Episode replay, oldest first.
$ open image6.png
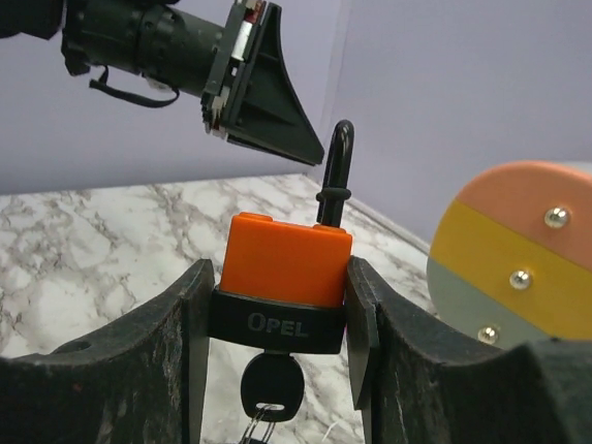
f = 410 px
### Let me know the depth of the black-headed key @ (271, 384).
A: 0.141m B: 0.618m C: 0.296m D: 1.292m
A

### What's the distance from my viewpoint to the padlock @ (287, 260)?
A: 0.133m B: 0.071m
A

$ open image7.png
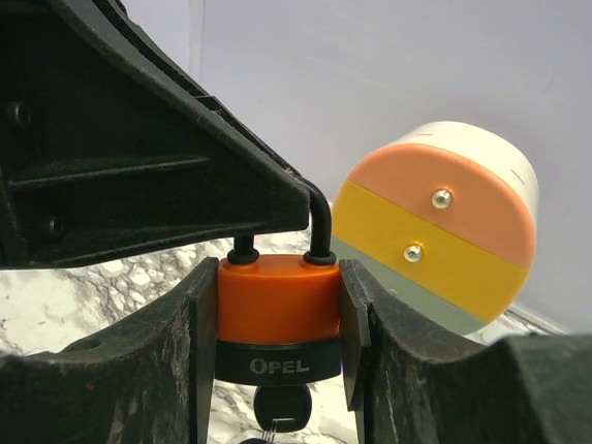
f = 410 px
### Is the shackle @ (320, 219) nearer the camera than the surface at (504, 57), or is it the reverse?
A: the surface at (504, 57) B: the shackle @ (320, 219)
B

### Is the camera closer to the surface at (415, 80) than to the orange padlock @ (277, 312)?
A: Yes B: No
B

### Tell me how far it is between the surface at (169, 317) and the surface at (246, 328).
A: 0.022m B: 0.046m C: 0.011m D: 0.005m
B

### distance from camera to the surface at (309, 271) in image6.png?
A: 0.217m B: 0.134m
B

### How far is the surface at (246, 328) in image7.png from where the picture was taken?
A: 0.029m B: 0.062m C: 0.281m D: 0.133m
D

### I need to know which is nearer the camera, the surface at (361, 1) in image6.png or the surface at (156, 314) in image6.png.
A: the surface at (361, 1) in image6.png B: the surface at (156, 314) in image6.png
B

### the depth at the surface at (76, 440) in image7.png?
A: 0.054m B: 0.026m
A

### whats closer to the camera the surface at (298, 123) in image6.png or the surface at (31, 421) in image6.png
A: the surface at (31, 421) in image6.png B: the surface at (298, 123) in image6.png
A

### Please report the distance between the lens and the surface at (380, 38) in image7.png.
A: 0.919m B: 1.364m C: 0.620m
C

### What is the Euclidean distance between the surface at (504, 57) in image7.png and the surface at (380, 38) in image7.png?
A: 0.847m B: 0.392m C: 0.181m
C

